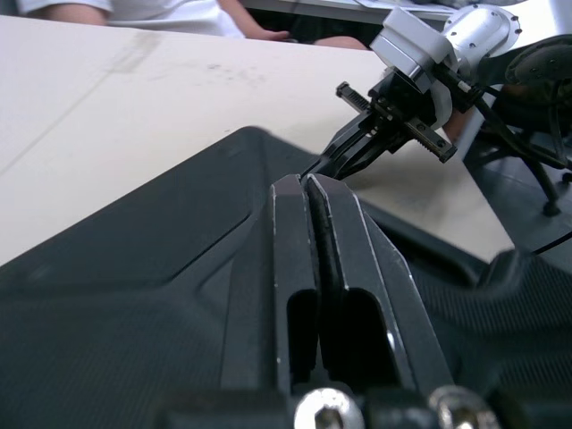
Distance of the spot at pixel (37, 134) relative to the spot at pixel (483, 235) in meters? Answer: about 0.442 metres
Compute the norm of the vector from the spot at pixel (318, 180) to the spot at pixel (468, 196). In meters, please. Answer: about 0.297 metres
i need the depth for the spot at pixel (468, 196)
In meters, please. Answer: about 0.333 metres
What is the distance between the spot at pixel (449, 152) and the spot at pixel (349, 223), measured point to point in meters? Answer: about 0.243 metres
What distance separates the spot at pixel (331, 169) from the camera in meters? Answer: about 0.306 metres
How far away from the viewer does the spot at pixel (349, 223) sit in meters? Answer: about 0.069 metres
